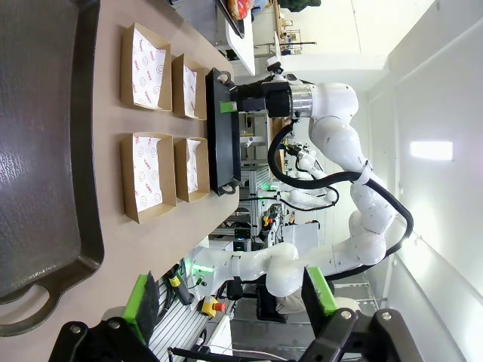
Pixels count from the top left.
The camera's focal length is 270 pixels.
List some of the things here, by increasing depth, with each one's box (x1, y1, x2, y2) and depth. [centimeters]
black rectangular tray: [0, 0, 104, 336]; 26.9 cm
brown cardboard food box: [121, 23, 172, 111]; 45.9 cm
brown cardboard food box: [121, 132, 177, 224]; 52.4 cm
brown cardboard food box: [174, 137, 210, 202]; 58.6 cm
brown cardboard food box: [171, 54, 207, 120]; 73.3 cm
black rectangular tray: [206, 68, 241, 195]; 88.2 cm
red emergency stop button: [213, 303, 226, 312]; 109.9 cm

